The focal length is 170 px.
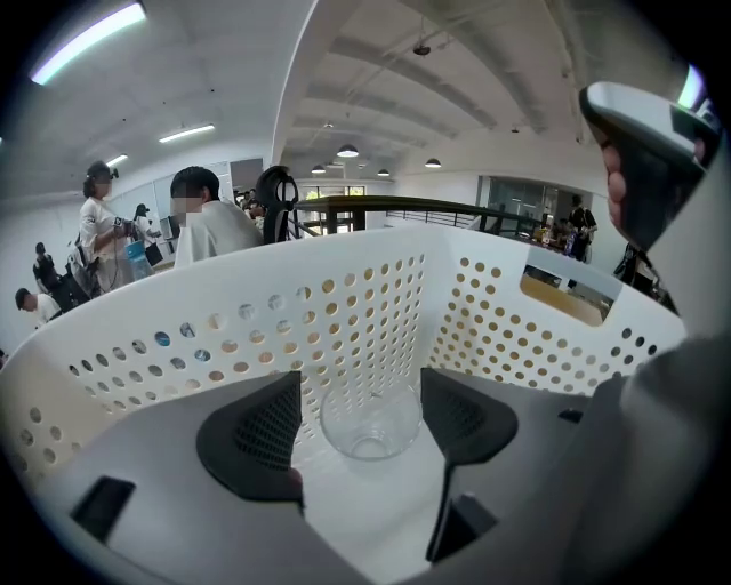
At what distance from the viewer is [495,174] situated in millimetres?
3952

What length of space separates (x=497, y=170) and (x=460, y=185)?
130.7 cm

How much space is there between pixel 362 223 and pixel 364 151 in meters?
7.036

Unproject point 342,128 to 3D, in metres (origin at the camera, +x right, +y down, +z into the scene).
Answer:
(-0.679, -4.978, 4.266)

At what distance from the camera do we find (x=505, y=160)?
3.545m

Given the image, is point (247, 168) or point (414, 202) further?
point (247, 168)

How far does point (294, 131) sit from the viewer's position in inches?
158.93

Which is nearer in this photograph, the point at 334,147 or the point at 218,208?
the point at 218,208

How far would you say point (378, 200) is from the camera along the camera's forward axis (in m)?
0.854

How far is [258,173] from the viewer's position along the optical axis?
372.4 cm

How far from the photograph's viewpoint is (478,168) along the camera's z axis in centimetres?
428.2

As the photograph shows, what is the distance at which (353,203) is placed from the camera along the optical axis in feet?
2.607

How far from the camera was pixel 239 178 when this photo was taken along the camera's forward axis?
3.491 m

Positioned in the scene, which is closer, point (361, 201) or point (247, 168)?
point (361, 201)

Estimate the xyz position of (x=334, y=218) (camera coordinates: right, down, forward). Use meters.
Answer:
(-0.141, -0.323, 0.783)

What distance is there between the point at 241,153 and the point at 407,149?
242.13 inches

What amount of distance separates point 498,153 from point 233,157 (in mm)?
7444
